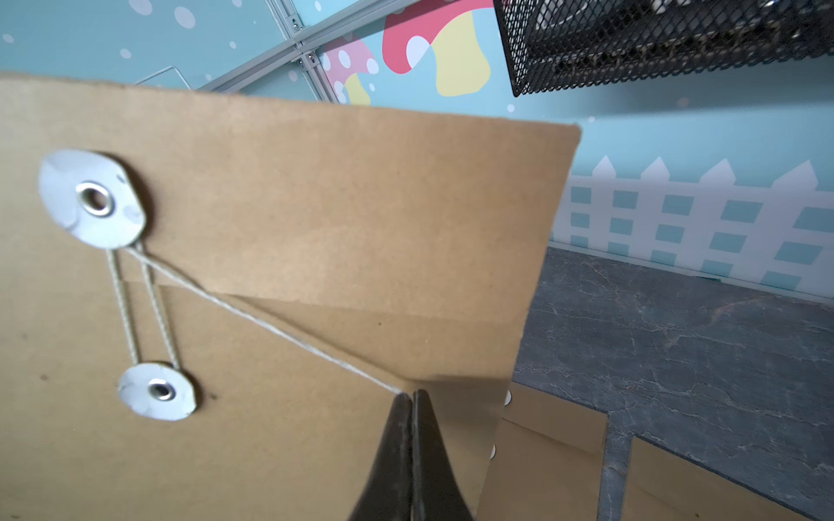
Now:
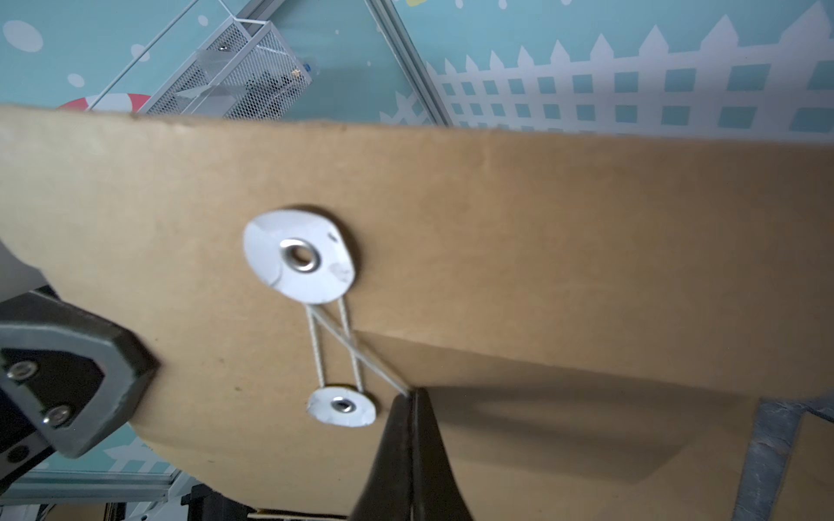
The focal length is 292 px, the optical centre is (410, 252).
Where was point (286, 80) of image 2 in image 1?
hidden
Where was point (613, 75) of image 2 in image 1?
hidden
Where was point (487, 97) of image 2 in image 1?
hidden
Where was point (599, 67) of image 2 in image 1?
hidden
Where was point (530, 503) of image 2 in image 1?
hidden
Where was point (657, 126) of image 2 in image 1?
hidden
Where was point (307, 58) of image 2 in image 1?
hidden
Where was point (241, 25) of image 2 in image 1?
hidden
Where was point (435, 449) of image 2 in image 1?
on the gripper
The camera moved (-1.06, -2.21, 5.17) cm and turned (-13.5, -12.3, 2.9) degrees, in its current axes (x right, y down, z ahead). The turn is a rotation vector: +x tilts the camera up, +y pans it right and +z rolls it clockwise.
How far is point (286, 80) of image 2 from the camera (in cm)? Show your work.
In image 1: hidden, so can't triangulate
Estimated depth ≈ 41.7 cm
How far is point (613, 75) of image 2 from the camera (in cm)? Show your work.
In image 1: hidden, so can't triangulate
Estimated depth ≈ 41.9 cm
